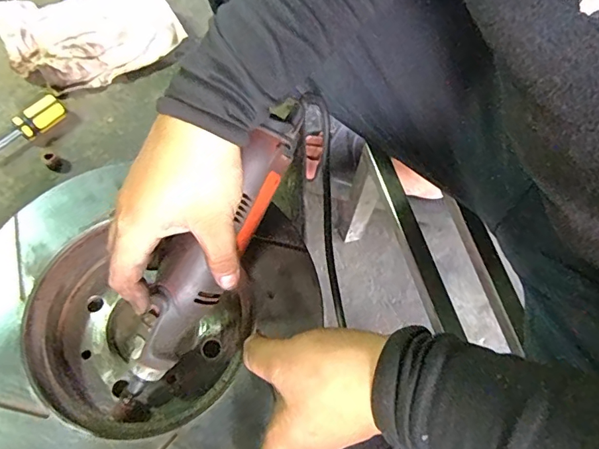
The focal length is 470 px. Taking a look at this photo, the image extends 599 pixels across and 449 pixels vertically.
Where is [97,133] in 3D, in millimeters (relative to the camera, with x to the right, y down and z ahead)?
(-192, -87, 445)

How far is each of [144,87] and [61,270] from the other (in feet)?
0.69

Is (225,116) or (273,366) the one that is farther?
(225,116)

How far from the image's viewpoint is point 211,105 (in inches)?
10.20

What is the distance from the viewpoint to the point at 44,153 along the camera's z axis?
42.8 cm

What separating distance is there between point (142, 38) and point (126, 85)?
5.2 cm

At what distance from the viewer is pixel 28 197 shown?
1.371 feet

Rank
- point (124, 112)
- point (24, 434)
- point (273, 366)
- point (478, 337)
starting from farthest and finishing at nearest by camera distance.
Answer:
point (478, 337), point (124, 112), point (24, 434), point (273, 366)

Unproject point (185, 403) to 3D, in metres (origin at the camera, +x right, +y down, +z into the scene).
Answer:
(-0.080, 0.127, 0.330)

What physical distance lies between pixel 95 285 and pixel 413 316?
1.338 feet

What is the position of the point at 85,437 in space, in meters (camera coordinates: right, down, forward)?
(-0.136, 0.135, 0.296)

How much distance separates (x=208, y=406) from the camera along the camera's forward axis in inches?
12.30

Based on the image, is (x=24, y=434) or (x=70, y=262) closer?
(x=24, y=434)

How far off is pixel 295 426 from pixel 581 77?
196 millimetres

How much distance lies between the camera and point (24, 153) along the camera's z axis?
1.410ft

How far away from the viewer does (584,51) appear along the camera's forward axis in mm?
156

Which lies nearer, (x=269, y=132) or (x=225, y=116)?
(x=225, y=116)

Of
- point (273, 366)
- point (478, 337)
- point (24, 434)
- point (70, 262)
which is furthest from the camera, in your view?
point (478, 337)

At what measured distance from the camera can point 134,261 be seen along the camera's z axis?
0.910 ft

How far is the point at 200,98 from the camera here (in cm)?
26.1

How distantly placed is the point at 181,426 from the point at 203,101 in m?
0.21

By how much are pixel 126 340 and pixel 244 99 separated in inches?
8.67

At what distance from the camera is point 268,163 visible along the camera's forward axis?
1.016 feet
